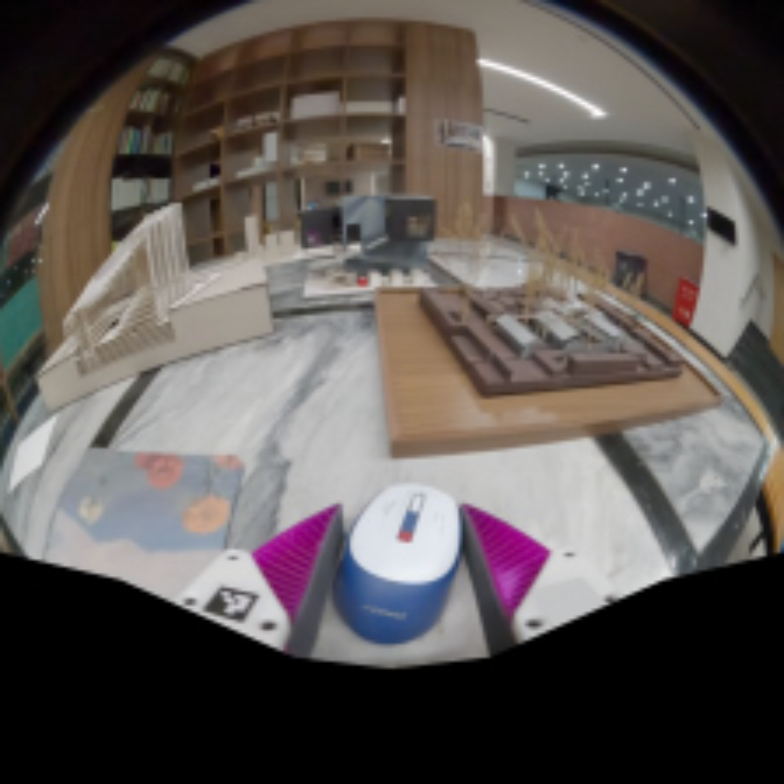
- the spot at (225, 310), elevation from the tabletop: 5.8 cm
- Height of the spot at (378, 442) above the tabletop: 0.0 cm
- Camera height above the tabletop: 18.8 cm
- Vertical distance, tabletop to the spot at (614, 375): 2.9 cm
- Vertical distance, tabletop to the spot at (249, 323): 2.9 cm
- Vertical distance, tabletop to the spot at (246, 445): 0.0 cm
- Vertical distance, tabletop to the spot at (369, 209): 18.2 cm
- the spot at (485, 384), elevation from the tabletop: 2.4 cm
